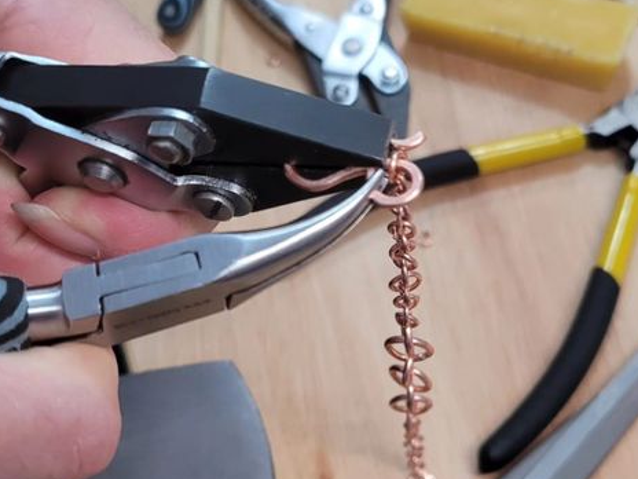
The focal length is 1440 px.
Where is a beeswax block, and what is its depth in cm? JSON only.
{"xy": [517, 21], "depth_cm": 55.7}
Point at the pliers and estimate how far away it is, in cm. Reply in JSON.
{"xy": [348, 37], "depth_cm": 55.6}
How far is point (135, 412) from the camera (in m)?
0.48
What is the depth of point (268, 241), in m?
0.38
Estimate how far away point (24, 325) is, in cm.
37.5
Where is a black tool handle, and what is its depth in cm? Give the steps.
Position in the image: (556, 375)
Endpoints: (490, 471), (616, 281)
Size in the image = √((616 - 490)² + (471 - 281)²) = 228 px
Physical size ≈ 7.6 cm
Distance = focal length × physical size / size in the image = 1440 × 7.6 / 228 = 48.0 cm
